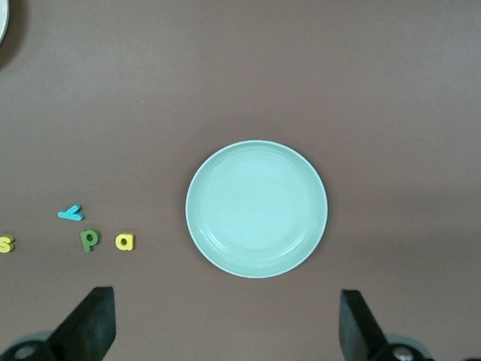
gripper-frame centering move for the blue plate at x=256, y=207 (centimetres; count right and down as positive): [+1.6, +5.6]
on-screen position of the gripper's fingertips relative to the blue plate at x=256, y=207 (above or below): below
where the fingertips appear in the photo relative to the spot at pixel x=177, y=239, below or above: below
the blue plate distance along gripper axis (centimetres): 38.9
